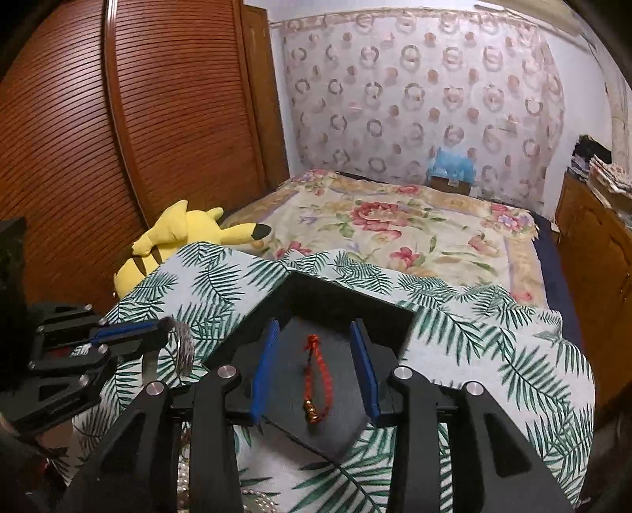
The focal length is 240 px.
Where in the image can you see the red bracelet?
[316, 385]

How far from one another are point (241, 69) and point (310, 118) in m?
1.09

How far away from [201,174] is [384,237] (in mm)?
830

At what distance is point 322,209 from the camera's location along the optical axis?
111.7 centimetres

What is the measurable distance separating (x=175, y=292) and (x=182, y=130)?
83.6cm

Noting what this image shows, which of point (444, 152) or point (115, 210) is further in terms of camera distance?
point (444, 152)

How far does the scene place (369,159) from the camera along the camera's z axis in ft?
6.16

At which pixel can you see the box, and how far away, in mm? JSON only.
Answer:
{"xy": [399, 316], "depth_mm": 189}

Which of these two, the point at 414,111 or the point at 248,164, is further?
the point at 414,111

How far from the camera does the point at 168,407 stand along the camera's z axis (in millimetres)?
60

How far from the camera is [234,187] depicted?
1150 millimetres

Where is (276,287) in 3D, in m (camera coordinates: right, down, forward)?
(-0.036, 0.020, 0.227)

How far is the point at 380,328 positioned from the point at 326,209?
96.1cm

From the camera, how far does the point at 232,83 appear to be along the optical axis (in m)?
0.91

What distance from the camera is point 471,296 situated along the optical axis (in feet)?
1.62

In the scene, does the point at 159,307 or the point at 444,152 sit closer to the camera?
the point at 159,307

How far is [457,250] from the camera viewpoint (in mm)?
773

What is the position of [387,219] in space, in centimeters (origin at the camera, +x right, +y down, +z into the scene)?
(30.9, -19.8, 99.0)

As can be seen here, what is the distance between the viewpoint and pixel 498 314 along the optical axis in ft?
1.22
